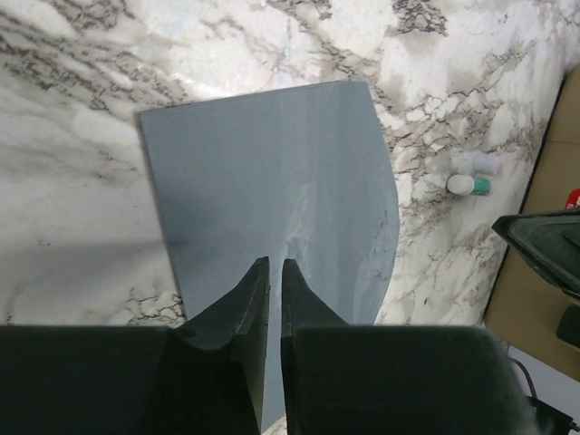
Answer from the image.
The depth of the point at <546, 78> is 43.0 cm.
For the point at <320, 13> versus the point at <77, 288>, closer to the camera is the point at <77, 288>.
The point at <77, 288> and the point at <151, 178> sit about 5.1 cm from each other.
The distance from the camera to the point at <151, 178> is 14.1 cm.
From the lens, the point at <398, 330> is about 3.4 cm away.
